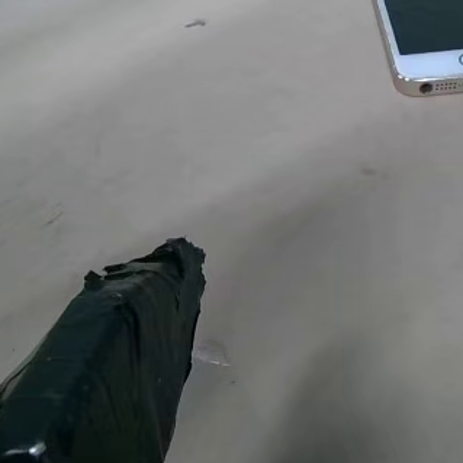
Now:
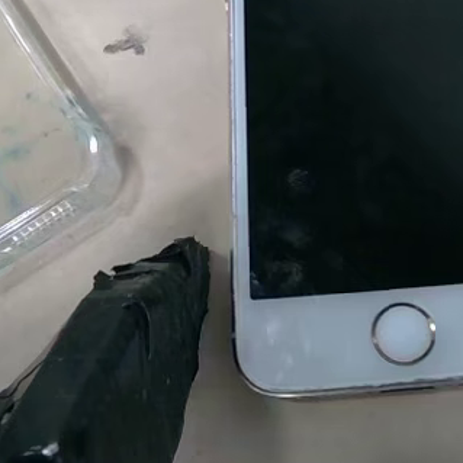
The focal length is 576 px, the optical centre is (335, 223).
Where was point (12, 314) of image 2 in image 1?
[139, 109]
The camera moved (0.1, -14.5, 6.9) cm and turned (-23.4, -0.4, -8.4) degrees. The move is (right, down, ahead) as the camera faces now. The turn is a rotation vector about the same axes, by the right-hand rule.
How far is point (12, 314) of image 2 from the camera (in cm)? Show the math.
Match in image 1: (139, 109)
Lens distortion: small
Without the rotation = (139, 109) rotated by (23.4, 0.4, 8.4) degrees = (146, -209)
Disparity in y = -209 - 314 = -523 px
Pixels from centre = -209 - 223 = -432 px
Depth = (focal length * move down - pixels from centre * move ahead) / disparity = (576 * (-14.5) - (-432) * 6.9) / (-523) = (-8352 - (-2980.8)) / (-523) = -5371.2 / (-523) = 10.3 cm
